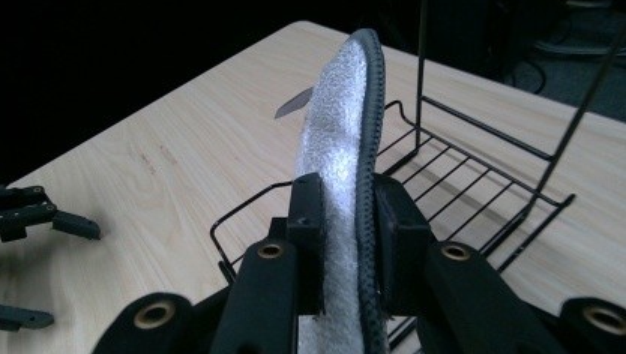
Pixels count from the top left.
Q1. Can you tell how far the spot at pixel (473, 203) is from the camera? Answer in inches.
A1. The depth is 10.3 inches.

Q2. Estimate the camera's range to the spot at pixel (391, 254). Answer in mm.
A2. About 73 millimetres from the camera.

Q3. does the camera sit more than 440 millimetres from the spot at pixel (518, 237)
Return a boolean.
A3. False

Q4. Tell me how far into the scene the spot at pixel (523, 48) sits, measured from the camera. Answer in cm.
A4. I'd estimate 123.5 centimetres.

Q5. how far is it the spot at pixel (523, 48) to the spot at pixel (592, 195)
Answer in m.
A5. My estimate is 1.262 metres.

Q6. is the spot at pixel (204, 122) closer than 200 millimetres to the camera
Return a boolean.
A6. False

